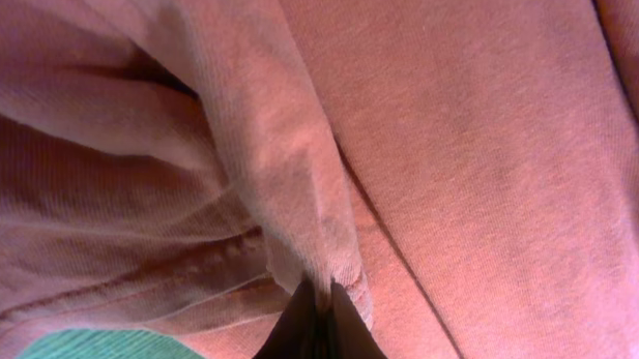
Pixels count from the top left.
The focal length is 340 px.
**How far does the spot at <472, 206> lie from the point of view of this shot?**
10.2 centimetres

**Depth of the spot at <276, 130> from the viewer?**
7.6 centimetres

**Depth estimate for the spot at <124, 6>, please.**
7.1 centimetres

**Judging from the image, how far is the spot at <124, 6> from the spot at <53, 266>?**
6.9 centimetres

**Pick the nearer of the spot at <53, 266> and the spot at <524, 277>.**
the spot at <53, 266>

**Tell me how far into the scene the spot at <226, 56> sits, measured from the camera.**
7.3 centimetres

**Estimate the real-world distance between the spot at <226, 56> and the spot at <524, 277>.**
11.7 centimetres

